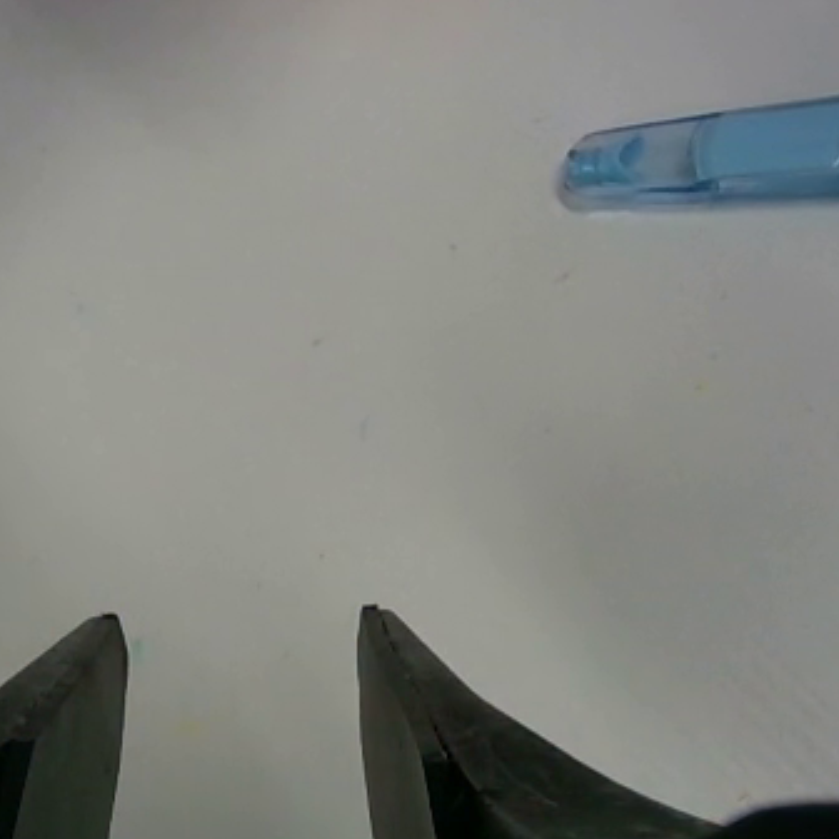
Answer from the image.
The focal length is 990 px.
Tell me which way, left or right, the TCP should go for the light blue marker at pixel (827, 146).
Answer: Right.
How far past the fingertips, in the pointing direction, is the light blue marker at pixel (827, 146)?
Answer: 154 mm.
